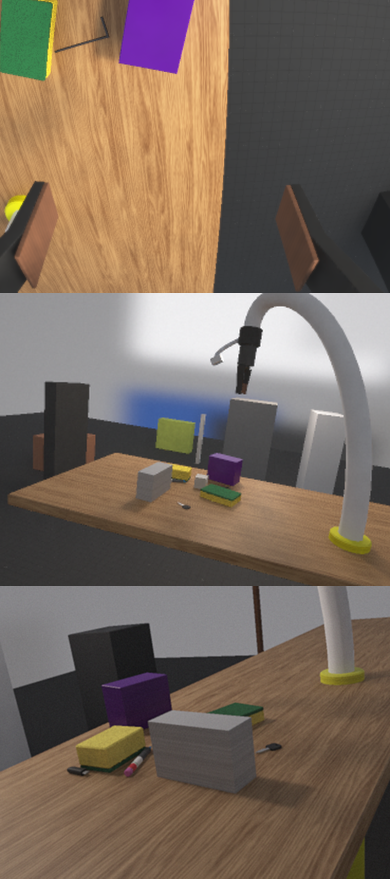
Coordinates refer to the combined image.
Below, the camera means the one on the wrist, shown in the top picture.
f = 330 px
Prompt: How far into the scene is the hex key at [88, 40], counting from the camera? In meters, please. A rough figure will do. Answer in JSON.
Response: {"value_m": 0.38}

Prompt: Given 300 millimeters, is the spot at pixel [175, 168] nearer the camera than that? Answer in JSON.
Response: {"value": false}

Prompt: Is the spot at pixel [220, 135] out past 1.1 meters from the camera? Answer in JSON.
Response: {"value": false}

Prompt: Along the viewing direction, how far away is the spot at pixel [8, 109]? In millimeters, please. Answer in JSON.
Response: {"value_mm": 434}

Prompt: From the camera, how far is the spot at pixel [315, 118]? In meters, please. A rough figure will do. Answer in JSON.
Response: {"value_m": 1.30}

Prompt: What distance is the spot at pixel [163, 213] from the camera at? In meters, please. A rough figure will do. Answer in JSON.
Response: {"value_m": 0.57}

